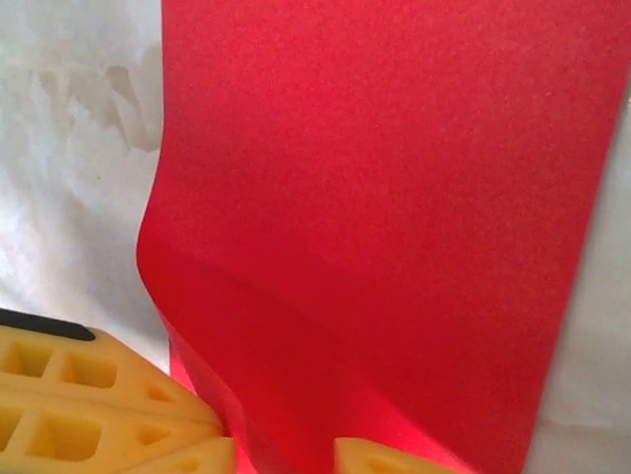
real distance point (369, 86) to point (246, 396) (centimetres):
8
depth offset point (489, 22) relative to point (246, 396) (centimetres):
-5
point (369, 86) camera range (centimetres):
9
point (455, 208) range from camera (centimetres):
9
